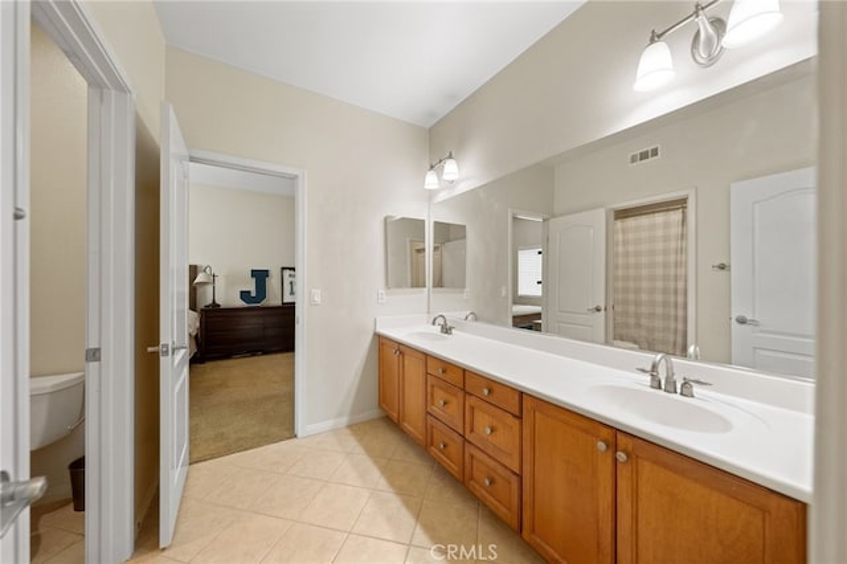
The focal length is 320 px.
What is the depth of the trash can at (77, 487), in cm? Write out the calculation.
Edge pixels: (76, 458), (76, 511)
True span ≈ 27.6 cm
Apparent span = 511 - 458 = 53 px
Distance from the camera = focal length · true span / apparent span = 320 · 27.6 / 53 = 166.6 cm
